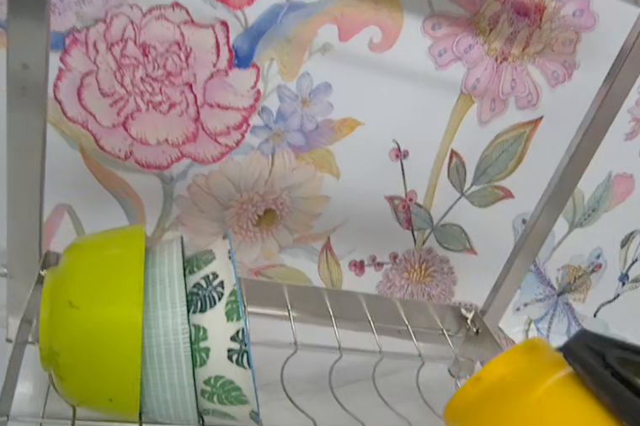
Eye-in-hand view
Would you say the lime-yellow bowl at (90, 317) is wider than 1 inch?
Yep
please estimate depth for the lime-yellow bowl at (90, 317)
I need it in inches. Digits only.
11.7
